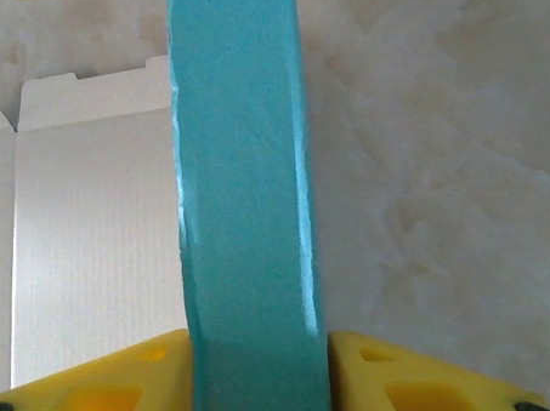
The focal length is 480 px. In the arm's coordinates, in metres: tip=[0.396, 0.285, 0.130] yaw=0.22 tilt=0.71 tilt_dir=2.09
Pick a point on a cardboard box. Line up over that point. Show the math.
Cardboard box: pixel (72, 266)
Where the gripper would land: (265, 355)
Error right in the image ≈ -0.126 m
Error up in the image ≈ 0.022 m
Image right, in the arm's axes = (cos(yaw), sin(yaw)) = (cos(0.22), sin(0.22)) = (0.976, 0.218)
Image up, in the arm's axes = (-sin(yaw), cos(yaw)) = (-0.218, 0.976)
Move = error right · image right + error up · image up = -0.126 · (0.976, 0.218) + 0.022 · (-0.218, 0.976) = (-0.128, -0.006) m
New position = tip + move = (0.396, 0.285) + (-0.128, -0.006) = (0.268, 0.279) m
Distance to move = √((-0.128)² + (-0.006)²) = 0.128 m
Already lined up (within 0.02 m)? 0.128 ≥ 0.02, so no
